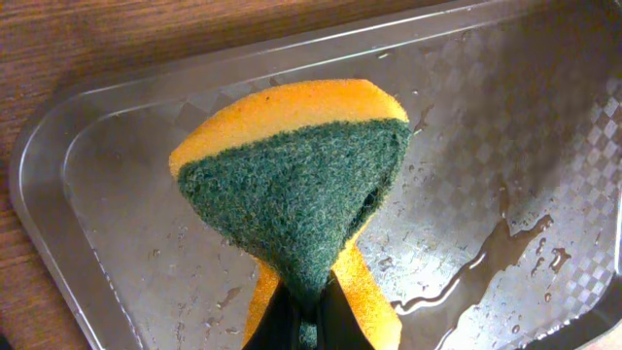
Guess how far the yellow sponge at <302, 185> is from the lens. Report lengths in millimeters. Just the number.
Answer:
72
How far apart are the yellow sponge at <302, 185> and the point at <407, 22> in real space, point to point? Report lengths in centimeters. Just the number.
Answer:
15.2
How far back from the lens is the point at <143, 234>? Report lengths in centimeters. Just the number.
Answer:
16.7
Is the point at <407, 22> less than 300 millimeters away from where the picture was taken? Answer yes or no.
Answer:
Yes.
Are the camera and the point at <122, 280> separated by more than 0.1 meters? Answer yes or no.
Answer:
Yes.
